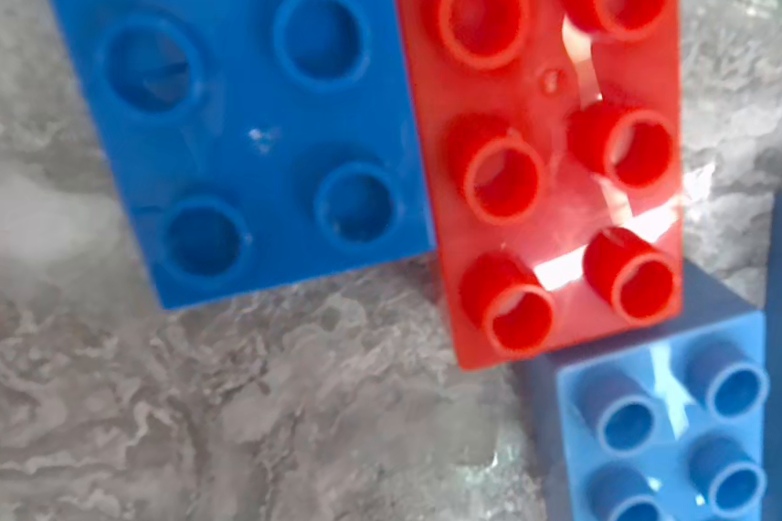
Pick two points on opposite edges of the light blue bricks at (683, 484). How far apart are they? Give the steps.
True size ~ 3.0 cm
Endpoints: (566, 483), (764, 486)
Size in the image = sqrt((764 - 566)**2 + (486 - 483)**2) = 198 px
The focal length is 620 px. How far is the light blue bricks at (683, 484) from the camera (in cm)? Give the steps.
Depth = focal length * true size / size in the image = 620 * 3.0 / 198 = 9.4 cm
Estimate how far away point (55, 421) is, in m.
0.09
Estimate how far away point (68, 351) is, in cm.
8.7
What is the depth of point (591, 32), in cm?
6.6
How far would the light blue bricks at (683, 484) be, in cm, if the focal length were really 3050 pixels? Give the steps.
Depth = focal length * true size / size in the image = 3050 * 3.0 / 198 = 46.2 cm
